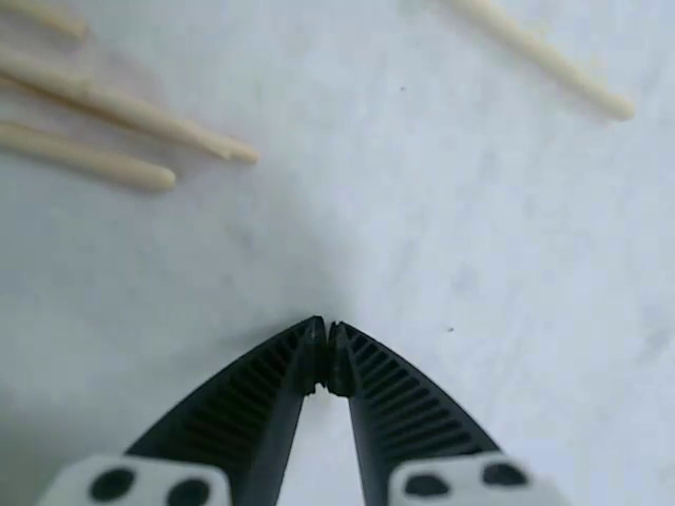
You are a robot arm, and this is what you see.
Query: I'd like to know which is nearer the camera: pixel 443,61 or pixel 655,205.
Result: pixel 443,61
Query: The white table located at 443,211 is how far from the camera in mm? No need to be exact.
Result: 146
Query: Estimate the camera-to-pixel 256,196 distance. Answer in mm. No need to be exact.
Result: 135
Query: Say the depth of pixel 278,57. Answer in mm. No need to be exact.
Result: 129
